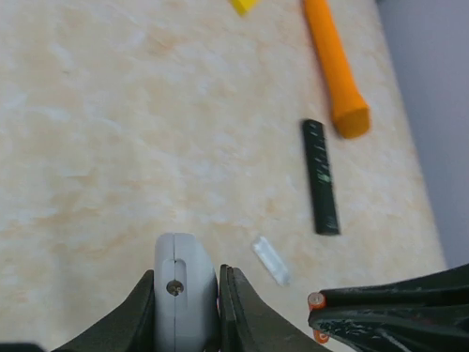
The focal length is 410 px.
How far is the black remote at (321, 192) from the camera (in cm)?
53.0
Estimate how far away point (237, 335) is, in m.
0.097
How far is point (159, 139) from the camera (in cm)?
38.3
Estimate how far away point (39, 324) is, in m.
0.283
